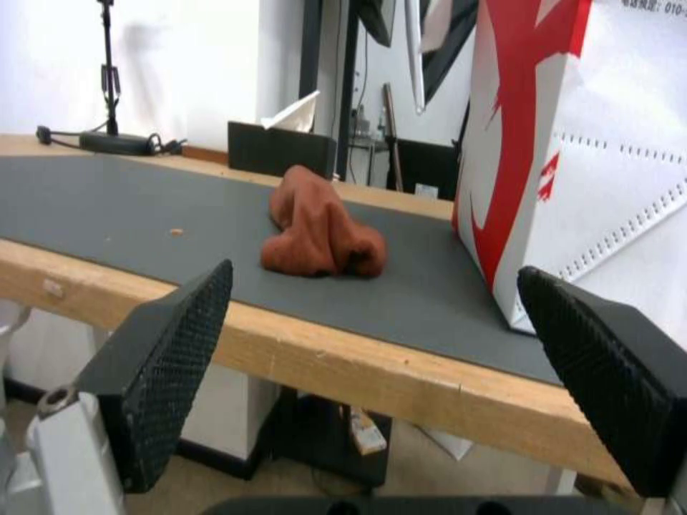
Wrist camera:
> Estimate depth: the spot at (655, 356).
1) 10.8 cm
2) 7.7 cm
2
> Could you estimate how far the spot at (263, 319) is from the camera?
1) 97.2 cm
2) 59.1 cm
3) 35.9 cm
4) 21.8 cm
4
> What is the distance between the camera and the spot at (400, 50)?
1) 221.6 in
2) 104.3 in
2
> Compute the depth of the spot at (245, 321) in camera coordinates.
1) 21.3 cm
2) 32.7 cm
1
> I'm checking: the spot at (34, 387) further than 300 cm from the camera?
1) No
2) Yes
1
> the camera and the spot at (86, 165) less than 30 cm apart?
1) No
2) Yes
1
